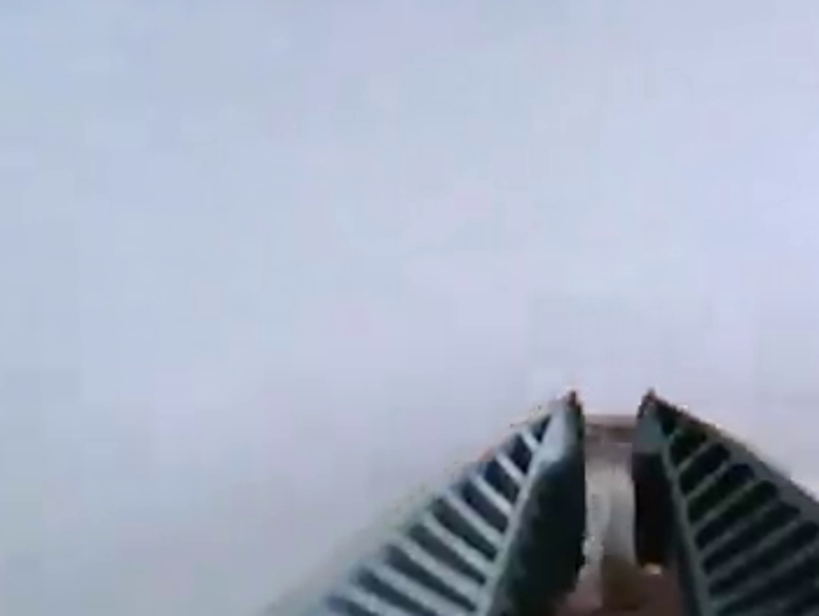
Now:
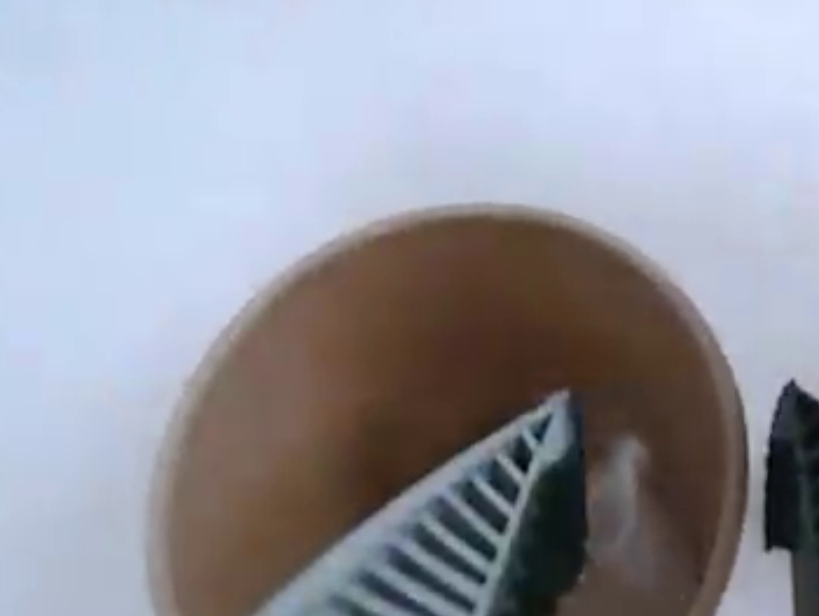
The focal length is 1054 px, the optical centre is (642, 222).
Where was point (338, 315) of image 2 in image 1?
hidden
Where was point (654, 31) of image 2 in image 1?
[758, 211]
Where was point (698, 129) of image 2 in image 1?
[793, 308]
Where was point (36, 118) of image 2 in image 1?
[204, 231]
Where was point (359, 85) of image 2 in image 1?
[492, 232]
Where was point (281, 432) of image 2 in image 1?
hidden
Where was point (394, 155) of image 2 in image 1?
[520, 301]
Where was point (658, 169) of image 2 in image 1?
[756, 341]
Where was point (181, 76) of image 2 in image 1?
[335, 206]
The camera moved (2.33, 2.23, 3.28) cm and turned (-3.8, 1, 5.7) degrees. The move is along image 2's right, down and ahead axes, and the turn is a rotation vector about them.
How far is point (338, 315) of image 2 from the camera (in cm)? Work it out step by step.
Match in image 1: hidden, so can't triangulate
Depth by eye: about 16.0 cm
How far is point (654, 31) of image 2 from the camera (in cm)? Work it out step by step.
Match in image 1: (758, 211)
Lens distortion: small
With the camera's turn undone = (758, 211) rotated by (3.8, -1, -5.7) degrees = (735, 131)
Disparity in y = 131 - 31 = 100 px
Pixels from centre = 131 - 222 = -91 px
Depth = (focal length * move down - pixels from centre * move ahead) / disparity = (1054 * 2.23 - (-91) * 3.28) / 100 = (2350.42 - (-298.48)) / 100 = 2648.9 / 100 = 26.5 cm
